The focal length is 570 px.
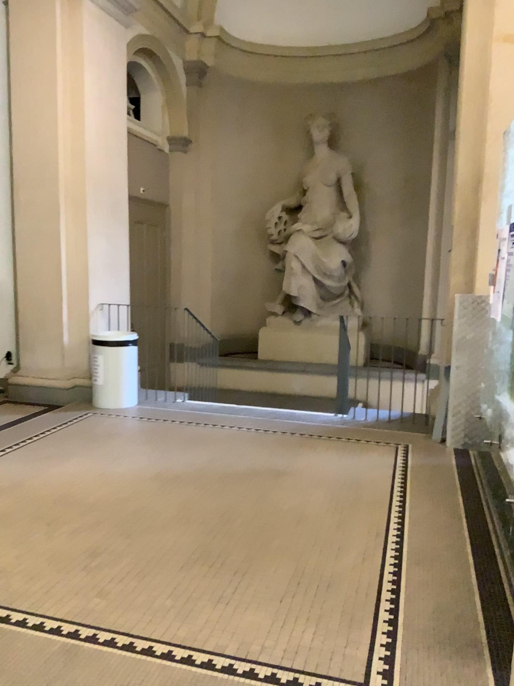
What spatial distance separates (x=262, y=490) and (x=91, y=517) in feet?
3.51

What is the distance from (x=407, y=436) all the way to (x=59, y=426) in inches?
117

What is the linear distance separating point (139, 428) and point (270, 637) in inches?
116

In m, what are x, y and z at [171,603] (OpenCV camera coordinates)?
(-0.37, 1.12, 2.44)

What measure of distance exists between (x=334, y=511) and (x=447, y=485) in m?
0.92

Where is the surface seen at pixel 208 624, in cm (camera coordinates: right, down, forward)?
(-20, 113, 230)

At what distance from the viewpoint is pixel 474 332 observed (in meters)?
4.62

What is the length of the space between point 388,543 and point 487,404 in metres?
1.90

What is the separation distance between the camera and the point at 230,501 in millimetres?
3512

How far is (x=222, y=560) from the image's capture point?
9.20 ft

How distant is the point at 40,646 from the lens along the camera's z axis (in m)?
2.17

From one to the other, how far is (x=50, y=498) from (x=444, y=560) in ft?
7.45

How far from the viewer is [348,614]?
2393 millimetres

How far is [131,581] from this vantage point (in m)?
2.61

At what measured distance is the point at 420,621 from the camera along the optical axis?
2.36 m

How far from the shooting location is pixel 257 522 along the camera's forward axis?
3.23m

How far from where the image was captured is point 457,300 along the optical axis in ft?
15.5

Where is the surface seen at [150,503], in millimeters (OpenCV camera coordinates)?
(-648, 975, 3439)
